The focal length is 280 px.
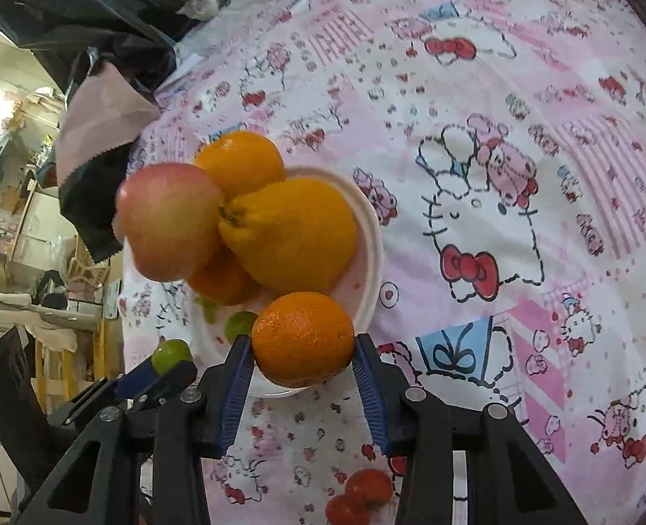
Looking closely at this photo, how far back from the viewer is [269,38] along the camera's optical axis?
14.61 inches

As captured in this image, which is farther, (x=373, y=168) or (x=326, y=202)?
(x=373, y=168)

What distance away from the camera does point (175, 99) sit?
1.571ft

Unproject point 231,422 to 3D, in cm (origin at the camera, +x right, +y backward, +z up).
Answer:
(-2.6, -7.1, -4.8)

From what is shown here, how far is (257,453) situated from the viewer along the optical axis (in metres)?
0.202

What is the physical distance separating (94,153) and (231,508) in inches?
23.28

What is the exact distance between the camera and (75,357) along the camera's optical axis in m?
1.065

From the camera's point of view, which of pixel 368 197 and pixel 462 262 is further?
pixel 368 197

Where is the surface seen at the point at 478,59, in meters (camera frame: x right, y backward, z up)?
(0.144, -0.178, 0.182)

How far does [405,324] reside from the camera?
18.2cm

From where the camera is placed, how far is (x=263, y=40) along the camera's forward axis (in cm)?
38.2

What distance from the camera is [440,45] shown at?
0.660 ft

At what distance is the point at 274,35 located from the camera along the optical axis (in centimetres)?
36.6

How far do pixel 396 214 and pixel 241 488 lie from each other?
0.277 meters

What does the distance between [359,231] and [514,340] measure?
130 mm

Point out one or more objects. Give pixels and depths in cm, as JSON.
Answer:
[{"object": "round orange", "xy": [303, 339], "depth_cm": 10.9}]

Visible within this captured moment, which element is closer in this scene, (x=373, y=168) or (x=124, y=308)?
(x=373, y=168)

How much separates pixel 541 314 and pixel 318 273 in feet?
0.483
